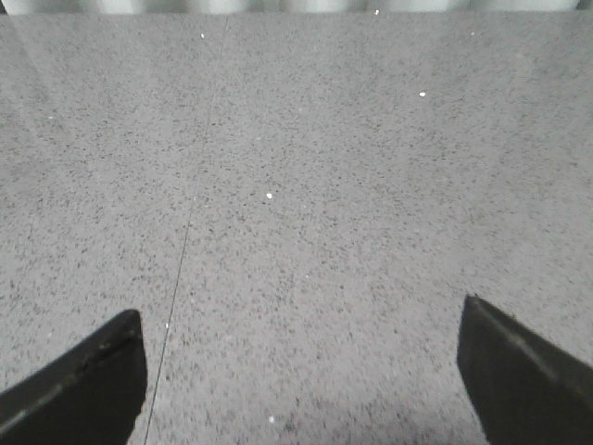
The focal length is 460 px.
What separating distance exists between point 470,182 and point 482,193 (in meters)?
0.015

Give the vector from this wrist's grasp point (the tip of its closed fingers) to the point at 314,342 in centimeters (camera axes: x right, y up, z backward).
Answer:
(1.1, -5.6, -19.0)

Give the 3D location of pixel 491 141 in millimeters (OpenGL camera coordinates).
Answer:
(186, 66, -432)

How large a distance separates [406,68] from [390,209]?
0.674 ft

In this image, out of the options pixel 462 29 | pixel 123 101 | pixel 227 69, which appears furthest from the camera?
pixel 462 29

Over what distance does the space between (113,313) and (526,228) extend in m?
0.321

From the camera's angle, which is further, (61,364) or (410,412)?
(410,412)

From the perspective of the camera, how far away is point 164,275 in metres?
0.339

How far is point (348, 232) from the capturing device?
1.195ft

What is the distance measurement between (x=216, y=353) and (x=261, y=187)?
149mm

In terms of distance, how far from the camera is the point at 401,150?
424mm

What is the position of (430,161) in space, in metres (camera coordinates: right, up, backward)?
(0.124, 0.045, -0.415)

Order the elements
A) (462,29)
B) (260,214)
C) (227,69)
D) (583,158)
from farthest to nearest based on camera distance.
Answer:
(462,29) > (227,69) > (583,158) > (260,214)

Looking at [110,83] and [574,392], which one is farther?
[110,83]

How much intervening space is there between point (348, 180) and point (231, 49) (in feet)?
0.780

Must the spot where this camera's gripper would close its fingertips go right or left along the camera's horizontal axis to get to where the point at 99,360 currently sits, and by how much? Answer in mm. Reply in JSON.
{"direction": "left", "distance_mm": 41}

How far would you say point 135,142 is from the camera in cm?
43.0

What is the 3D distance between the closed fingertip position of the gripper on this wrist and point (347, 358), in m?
0.198

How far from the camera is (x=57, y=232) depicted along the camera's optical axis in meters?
0.364

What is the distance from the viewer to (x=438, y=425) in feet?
0.903

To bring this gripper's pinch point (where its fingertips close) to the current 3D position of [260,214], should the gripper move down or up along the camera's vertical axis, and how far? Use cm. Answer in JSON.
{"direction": "up", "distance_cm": 3.0}

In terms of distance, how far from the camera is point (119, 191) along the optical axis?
0.392 metres

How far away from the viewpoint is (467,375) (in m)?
0.110

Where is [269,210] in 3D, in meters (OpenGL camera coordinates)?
(-0.020, 0.001, -0.378)

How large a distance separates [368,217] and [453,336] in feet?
0.369

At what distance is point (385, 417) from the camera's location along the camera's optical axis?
27.8 centimetres

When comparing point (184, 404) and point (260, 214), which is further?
point (260, 214)
